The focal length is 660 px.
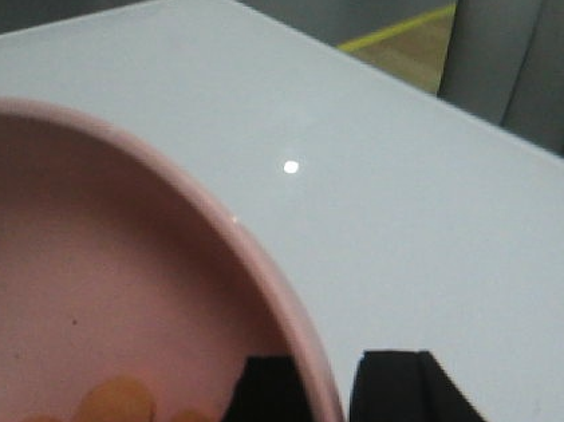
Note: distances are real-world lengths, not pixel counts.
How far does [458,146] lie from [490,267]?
0.584 ft

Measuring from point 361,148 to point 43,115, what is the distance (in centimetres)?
51.1

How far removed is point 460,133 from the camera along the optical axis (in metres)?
0.663

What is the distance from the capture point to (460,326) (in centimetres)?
44.5

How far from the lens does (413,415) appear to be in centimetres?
9.6

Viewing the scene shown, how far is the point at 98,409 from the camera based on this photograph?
15.7cm

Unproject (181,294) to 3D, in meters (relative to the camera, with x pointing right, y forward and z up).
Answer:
(-0.022, 0.147, -0.018)

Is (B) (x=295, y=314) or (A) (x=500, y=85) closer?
(B) (x=295, y=314)

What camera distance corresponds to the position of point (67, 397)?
0.160m

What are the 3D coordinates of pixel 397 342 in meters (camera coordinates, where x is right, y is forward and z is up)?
(0.076, 0.427, -0.086)

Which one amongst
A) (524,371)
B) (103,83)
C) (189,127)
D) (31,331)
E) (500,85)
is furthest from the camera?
(500,85)

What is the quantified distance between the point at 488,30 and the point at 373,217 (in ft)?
2.004

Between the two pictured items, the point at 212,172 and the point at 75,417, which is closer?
the point at 75,417

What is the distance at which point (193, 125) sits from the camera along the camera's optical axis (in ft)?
2.037

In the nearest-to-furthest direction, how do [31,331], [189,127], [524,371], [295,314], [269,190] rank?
[295,314], [31,331], [524,371], [269,190], [189,127]

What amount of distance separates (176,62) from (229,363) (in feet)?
2.007

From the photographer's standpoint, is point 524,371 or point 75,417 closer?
point 75,417

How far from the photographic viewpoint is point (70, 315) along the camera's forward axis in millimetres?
157

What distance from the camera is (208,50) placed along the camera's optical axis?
2.457 feet

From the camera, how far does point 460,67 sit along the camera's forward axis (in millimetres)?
1047

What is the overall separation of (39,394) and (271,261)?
0.286 ft

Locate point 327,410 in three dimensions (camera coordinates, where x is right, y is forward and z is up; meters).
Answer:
(0.006, 0.091, -0.028)
